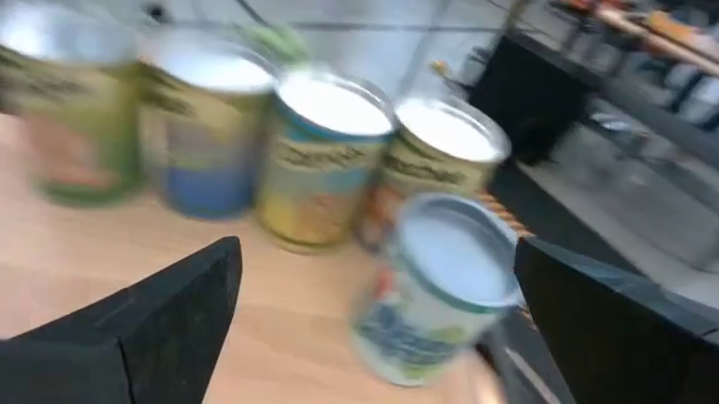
Operator: How far apart sideways are the gripper tips and the blue-lidded can seen at 212,80, and in what direction?
Options: 79 mm left | 79 mm right
Robot: 79 mm left
Operator: From the tips of the fingers, how far forward along the approach axis is the green-dotted can seen at 59,55?
Options: 94 mm | 58 mm
Robot: 94 mm
Operator: What's the sideways correction so the jaws line up with the green-dotted can seen at 59,55?
Options: 141 mm right | 141 mm left
Robot: 141 mm left
Operator: How far ahead of the fingertips is the blue-lidded can seen at 212,80, measured along the gripper's pointing direction?
Options: 80 mm | 164 mm | 115 mm
Robot: 115 mm
Operator: In the gripper frame, how far must I translate up or down so I'm aligned with the blue-lidded can seen at 212,80?
Options: 32 mm up | 32 mm down
Robot: 32 mm up
